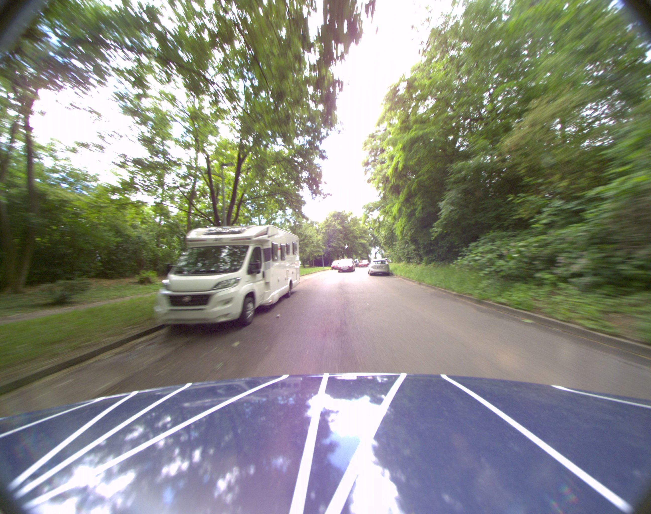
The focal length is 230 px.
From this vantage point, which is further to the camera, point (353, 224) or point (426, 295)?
point (353, 224)

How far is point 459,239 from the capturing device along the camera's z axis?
38.5 ft

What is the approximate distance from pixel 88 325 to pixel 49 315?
523cm

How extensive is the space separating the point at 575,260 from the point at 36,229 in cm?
2065

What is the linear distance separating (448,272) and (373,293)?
162 inches

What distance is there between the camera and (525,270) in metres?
6.51

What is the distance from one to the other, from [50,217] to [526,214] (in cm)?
2142

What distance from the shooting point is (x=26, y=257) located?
10873 mm

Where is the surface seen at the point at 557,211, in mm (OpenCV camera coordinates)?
(6669, -1396, 6600)

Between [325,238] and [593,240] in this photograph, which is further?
[325,238]

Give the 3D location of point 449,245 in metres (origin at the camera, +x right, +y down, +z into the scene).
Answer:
(7.12, -0.82, 13.20)

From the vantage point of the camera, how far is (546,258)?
6.22 metres

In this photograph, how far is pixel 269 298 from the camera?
272 inches

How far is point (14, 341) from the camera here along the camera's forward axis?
186 inches

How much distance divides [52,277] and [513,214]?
23.0m

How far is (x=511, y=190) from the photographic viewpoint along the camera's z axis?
1016 centimetres

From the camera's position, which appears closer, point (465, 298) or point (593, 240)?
point (593, 240)

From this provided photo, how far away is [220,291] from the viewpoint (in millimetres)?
5190

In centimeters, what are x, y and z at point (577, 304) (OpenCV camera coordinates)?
(553, 100, 504)

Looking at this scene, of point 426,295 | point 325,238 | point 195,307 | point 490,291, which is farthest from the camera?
point 325,238

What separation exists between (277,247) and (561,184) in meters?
9.64

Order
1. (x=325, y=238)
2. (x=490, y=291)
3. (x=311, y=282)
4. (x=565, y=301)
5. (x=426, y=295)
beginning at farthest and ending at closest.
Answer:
(x=325, y=238) → (x=311, y=282) → (x=426, y=295) → (x=490, y=291) → (x=565, y=301)

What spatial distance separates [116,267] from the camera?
15.8 meters
